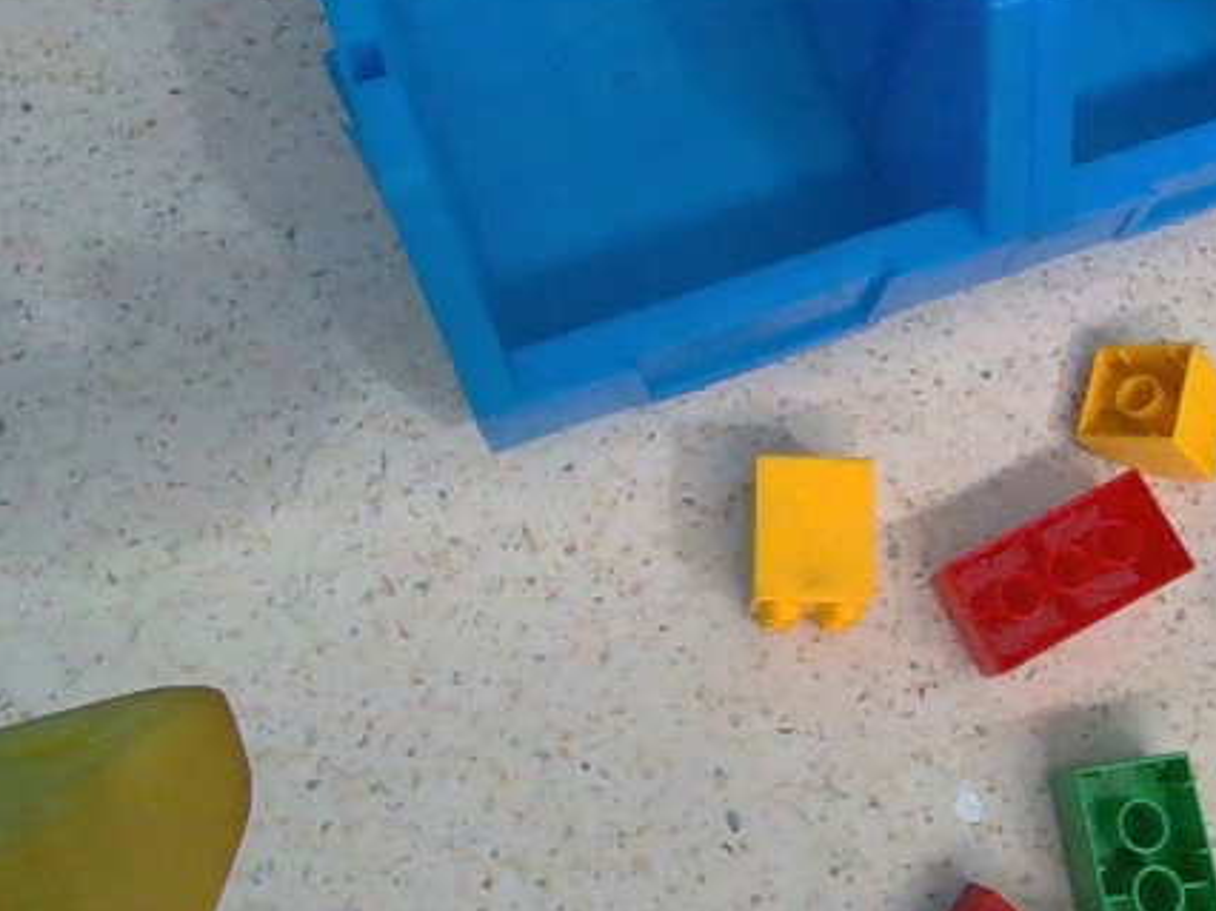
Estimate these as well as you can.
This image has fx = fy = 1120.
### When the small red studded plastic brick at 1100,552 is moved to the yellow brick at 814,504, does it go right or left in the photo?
left

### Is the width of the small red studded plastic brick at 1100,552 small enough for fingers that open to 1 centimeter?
nope

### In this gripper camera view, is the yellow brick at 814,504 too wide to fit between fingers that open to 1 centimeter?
yep

